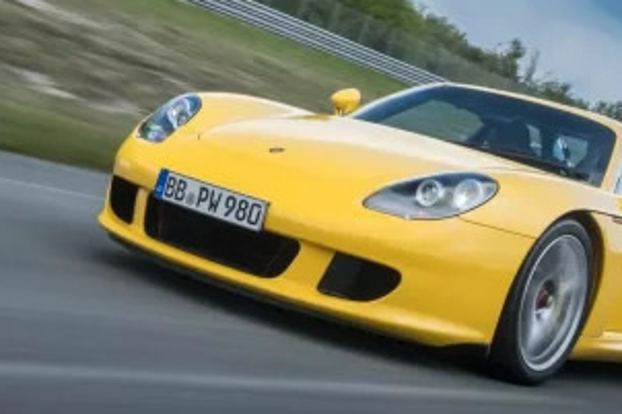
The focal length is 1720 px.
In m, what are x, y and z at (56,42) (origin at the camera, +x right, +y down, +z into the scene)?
(-2.85, -1.84, 19.21)

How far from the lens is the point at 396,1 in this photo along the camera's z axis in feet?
241

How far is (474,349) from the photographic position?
239 inches

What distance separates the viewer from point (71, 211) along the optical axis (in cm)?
799

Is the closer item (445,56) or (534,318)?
(534,318)

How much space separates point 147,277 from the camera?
640cm

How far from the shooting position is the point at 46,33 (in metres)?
19.6

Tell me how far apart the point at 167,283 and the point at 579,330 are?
1.55 meters

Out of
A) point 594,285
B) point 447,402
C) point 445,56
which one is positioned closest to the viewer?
point 447,402

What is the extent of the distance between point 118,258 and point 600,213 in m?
1.85

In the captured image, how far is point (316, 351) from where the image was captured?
19.0 feet

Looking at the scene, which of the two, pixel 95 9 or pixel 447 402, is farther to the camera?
pixel 95 9

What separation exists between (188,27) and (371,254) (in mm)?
24581

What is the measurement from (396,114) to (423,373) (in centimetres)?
175

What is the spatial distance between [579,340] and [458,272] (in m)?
0.93

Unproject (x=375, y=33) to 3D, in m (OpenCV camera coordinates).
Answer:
(1.60, -4.27, 42.36)

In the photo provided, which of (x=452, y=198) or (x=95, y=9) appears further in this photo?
(x=95, y=9)

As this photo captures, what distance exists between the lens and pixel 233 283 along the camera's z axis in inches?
233

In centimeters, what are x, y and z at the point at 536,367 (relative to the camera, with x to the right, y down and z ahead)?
(82, 58, 633)

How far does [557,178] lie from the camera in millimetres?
6431

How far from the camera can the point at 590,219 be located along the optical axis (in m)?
6.39

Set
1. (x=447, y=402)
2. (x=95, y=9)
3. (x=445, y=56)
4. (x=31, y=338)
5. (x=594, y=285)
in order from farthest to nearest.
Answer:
1. (x=445, y=56)
2. (x=95, y=9)
3. (x=594, y=285)
4. (x=447, y=402)
5. (x=31, y=338)

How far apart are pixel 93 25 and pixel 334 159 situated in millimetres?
17335
